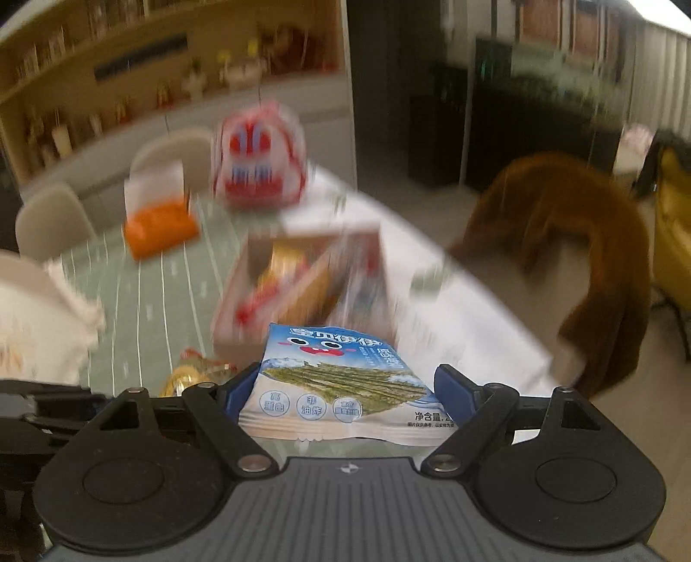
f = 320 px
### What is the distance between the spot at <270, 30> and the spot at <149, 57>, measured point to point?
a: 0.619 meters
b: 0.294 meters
a

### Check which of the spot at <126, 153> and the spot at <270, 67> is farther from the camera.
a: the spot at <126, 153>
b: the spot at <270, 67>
b

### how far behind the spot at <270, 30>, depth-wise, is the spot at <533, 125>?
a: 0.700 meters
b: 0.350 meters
b

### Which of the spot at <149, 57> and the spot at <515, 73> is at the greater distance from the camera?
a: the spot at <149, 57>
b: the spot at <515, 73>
b

